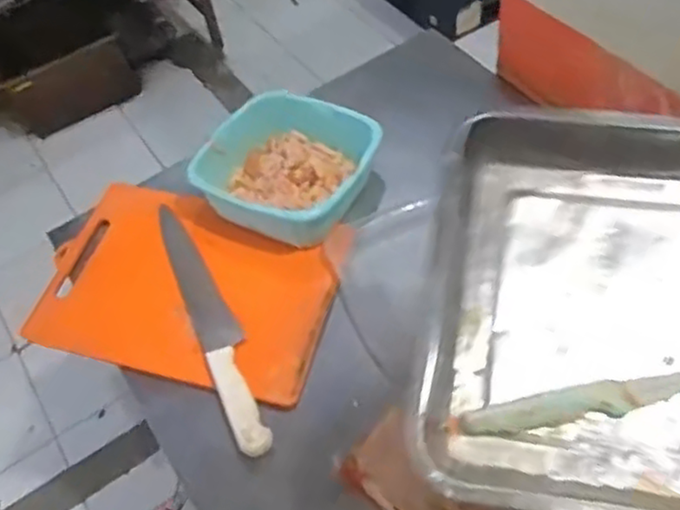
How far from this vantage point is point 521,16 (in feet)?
2.987

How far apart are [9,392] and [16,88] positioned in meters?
1.010

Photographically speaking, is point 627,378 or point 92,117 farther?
point 92,117

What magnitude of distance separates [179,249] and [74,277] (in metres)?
0.142

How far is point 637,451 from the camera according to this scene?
45.8cm

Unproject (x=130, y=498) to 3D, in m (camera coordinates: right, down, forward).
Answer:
(-0.477, 0.554, 1.576)

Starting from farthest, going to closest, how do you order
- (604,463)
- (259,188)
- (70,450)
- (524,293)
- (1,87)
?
1. (1,87)
2. (70,450)
3. (259,188)
4. (524,293)
5. (604,463)

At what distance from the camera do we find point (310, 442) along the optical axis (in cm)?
70.5

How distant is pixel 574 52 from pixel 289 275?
0.457 meters

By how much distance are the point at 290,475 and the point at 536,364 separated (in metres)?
0.310

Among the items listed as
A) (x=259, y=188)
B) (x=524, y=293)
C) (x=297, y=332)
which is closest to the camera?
(x=524, y=293)

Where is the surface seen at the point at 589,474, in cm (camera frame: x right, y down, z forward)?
(16.4, 14.4, 45.5)

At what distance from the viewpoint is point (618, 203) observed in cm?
53.2

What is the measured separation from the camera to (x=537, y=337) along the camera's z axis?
502 millimetres

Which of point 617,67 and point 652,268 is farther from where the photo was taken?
point 617,67

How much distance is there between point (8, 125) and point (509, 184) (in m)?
2.125

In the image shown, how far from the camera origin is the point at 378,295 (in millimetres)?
809

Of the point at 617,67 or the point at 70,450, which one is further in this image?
the point at 70,450

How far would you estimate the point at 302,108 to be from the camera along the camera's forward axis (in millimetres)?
856

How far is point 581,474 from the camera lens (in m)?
0.455

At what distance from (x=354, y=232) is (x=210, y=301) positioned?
0.655 feet

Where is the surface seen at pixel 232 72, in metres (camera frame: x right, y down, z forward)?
(-0.372, -0.635, 2.409)

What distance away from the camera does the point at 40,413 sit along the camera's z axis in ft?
5.638
